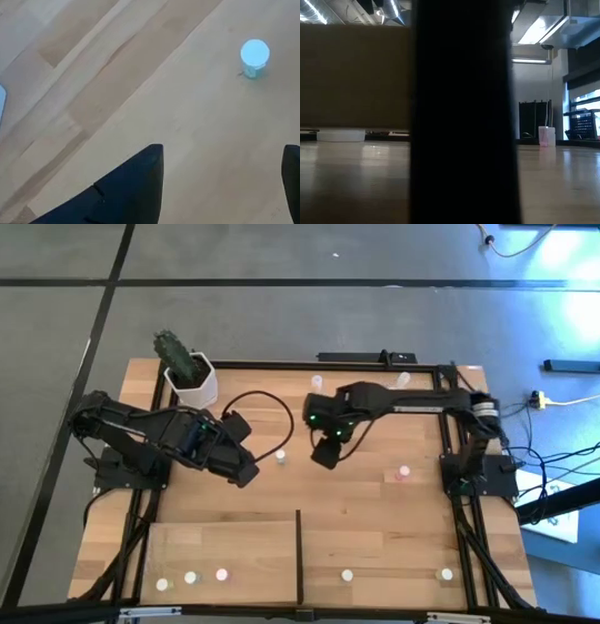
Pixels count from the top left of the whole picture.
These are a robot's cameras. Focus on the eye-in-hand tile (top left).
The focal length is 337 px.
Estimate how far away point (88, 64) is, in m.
0.40
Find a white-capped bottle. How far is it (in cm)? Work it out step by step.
Location: (254, 57)
Edge pixels: (241, 58), (269, 58)
Span in pixels = 269 - 241 = 28 px
Actual span ≈ 2.6 cm
Depth = focal length × actual span / span in pixels = 337 × 2.6 / 28 = 31.3 cm
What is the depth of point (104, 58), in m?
0.40
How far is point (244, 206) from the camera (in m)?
0.35
